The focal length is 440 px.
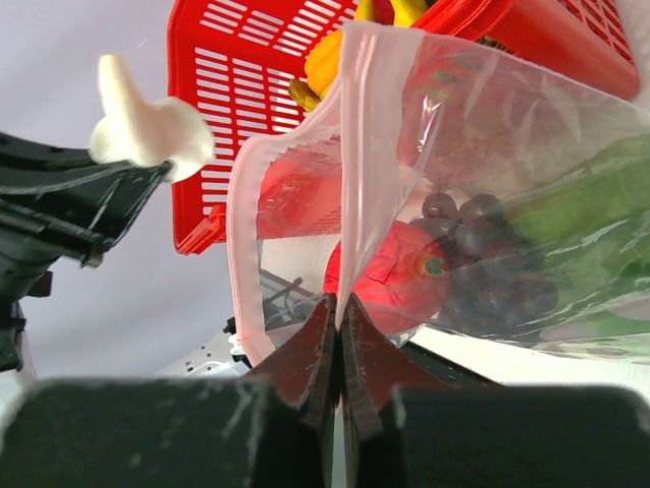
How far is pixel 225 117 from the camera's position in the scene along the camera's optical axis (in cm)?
59.2

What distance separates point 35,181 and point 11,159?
2.8 cm

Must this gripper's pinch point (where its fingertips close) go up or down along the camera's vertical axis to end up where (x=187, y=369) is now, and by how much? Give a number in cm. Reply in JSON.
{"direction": "down", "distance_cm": 14.9}

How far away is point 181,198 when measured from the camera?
0.523 metres

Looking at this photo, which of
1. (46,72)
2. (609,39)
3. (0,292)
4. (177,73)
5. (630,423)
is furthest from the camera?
(46,72)

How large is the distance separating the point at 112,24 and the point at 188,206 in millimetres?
427

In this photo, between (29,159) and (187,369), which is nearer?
(29,159)

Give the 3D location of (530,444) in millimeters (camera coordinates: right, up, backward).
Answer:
(14, -14, -30)

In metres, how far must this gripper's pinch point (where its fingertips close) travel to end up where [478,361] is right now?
0.346

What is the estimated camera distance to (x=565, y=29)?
0.263 metres

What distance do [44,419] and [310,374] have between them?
0.172 feet

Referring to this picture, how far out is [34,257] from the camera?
13.50 inches

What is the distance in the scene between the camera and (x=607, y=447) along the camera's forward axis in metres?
0.030

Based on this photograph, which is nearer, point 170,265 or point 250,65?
point 250,65

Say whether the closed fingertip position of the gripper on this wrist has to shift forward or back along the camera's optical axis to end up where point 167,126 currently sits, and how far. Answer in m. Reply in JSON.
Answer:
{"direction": "forward", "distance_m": 0.168}

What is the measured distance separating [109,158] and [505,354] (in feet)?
1.252

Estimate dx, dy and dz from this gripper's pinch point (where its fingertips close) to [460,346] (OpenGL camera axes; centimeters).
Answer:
(14.1, -9.1, -31.6)

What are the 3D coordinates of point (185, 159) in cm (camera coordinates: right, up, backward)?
(-10.6, 6.5, -33.7)

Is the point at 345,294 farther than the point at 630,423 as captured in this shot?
Yes

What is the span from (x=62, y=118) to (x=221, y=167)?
37.9 centimetres

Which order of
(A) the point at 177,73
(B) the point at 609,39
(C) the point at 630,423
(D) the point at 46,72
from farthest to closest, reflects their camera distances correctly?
(D) the point at 46,72 > (A) the point at 177,73 > (B) the point at 609,39 > (C) the point at 630,423

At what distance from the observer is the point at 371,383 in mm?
75

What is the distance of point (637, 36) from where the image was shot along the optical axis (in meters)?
0.334

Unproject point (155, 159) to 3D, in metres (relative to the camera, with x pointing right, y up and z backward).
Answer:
(-0.122, 0.061, -0.320)

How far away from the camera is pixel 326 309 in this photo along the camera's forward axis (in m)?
0.124

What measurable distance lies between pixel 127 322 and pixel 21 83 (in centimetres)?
46.7

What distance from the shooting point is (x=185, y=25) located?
0.573 m
